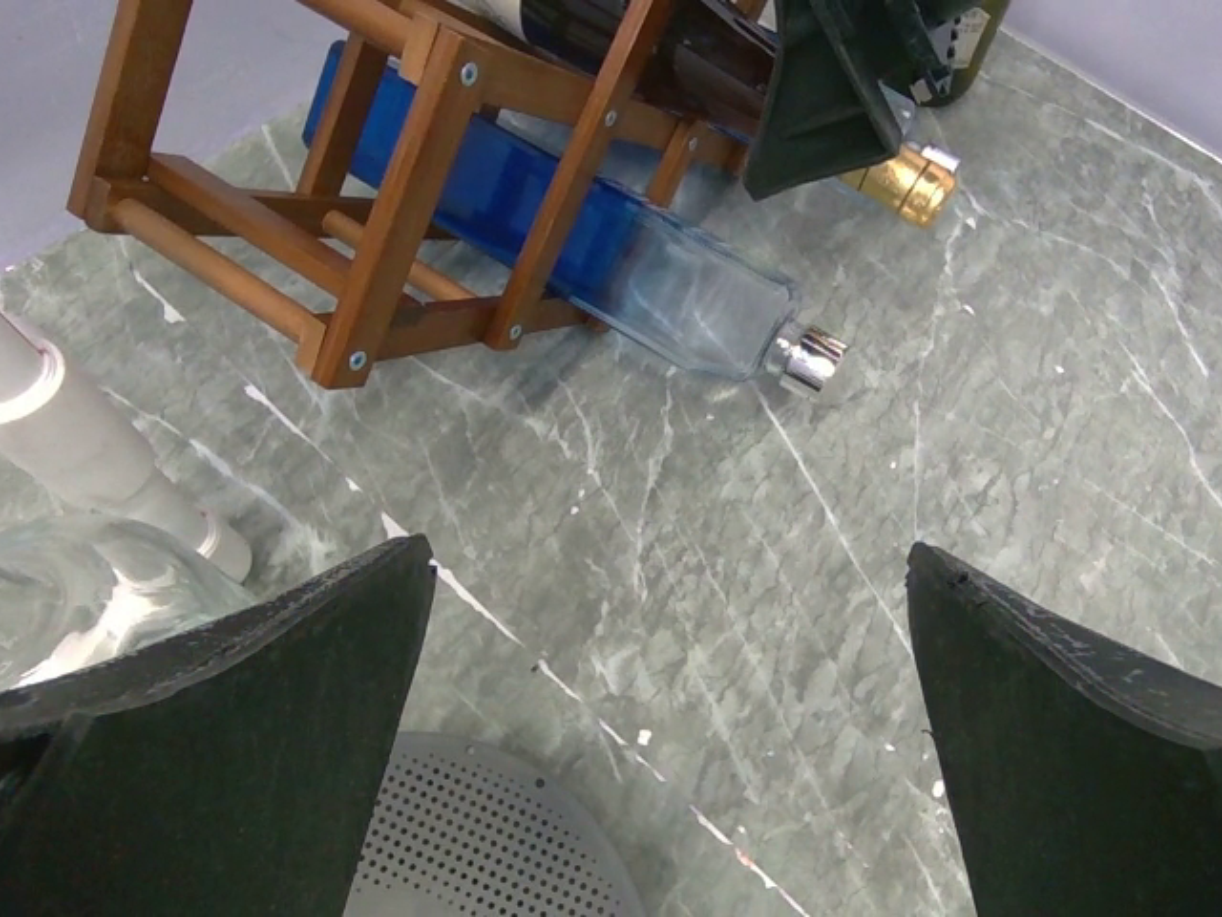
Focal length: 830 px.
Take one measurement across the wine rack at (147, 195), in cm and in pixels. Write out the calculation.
Actual size ≈ 27.1 cm
Edges: (71, 193), (673, 193)
Apparent size = 673 − 71 = 602 px
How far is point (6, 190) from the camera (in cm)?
45.1
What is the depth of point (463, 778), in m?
0.314
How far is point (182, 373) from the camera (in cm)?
45.3
